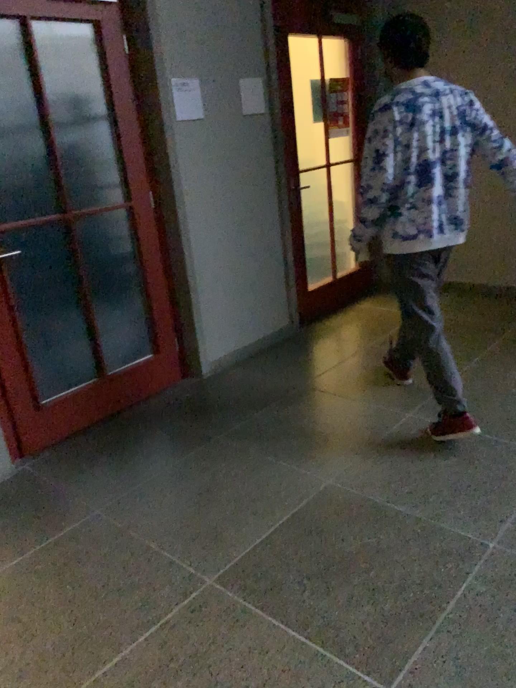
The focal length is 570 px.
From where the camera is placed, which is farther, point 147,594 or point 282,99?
point 282,99

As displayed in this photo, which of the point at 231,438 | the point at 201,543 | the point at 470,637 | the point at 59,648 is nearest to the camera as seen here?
the point at 470,637

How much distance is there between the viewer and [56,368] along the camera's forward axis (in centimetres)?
291

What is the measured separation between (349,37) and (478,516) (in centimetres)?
374

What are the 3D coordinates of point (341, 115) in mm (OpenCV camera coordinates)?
(655, -1712, 4453)

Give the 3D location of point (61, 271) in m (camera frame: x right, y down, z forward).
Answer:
(-0.97, -0.32, 2.86)

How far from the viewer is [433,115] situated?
2.36 meters

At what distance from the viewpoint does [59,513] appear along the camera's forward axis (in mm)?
2375

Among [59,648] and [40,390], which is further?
[40,390]

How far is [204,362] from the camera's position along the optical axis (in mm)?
3605

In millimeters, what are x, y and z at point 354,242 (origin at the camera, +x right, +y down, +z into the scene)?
(452, -437, 2652)

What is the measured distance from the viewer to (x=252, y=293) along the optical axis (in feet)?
12.7

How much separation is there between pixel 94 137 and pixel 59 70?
34 cm

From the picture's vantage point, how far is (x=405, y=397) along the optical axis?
3043 millimetres

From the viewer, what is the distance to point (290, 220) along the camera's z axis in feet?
13.3

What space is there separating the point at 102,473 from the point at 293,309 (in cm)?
202

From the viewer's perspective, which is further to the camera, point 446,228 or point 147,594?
point 446,228

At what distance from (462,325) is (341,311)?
0.93 metres

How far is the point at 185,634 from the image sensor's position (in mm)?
1727

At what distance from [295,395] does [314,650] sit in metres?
1.69

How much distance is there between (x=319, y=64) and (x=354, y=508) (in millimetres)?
3299

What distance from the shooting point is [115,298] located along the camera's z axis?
3391 mm

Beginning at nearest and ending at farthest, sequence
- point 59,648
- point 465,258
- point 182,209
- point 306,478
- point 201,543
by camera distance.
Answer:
point 59,648 → point 201,543 → point 306,478 → point 182,209 → point 465,258
